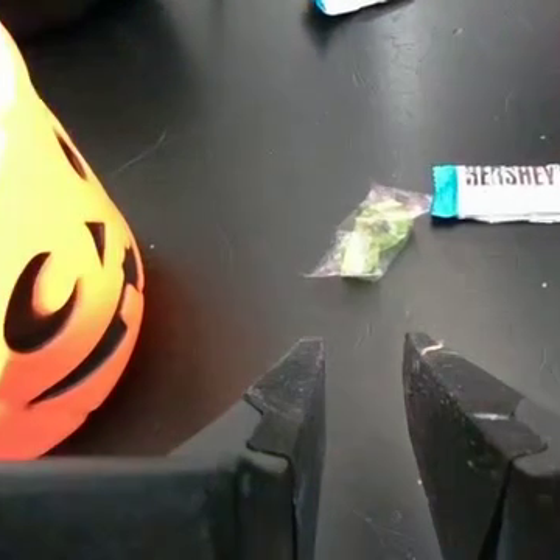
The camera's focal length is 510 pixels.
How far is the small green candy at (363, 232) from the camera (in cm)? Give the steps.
True size ≈ 3.0 cm
Endpoints: (344, 220), (396, 254)
Size in pixels = √((396 − 344)² + (254 − 220)²) = 62 px
Depth = focal length × true size / size in pixels = 510 × 3.0 / 62 = 24.7 cm
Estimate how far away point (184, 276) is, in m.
0.257
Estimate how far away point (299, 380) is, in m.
0.081
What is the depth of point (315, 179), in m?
0.273
